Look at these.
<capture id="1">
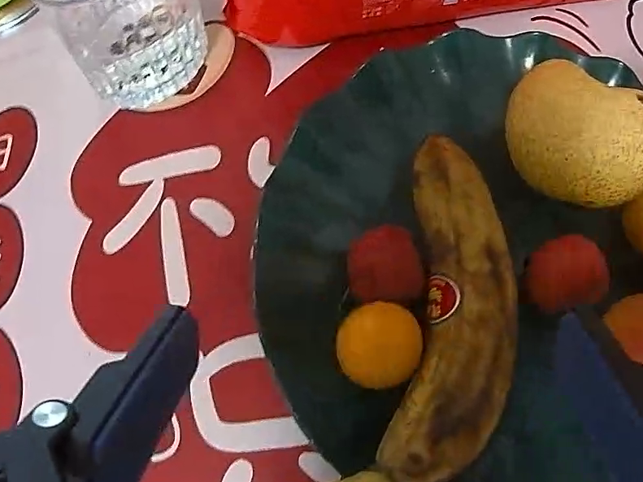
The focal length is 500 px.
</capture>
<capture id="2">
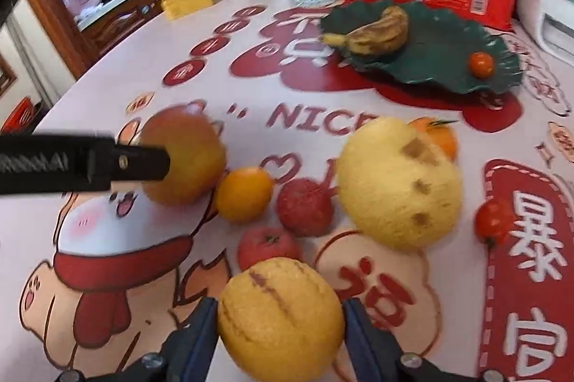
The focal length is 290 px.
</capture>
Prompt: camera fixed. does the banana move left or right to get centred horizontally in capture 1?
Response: Left.

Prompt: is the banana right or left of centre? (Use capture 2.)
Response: Right.

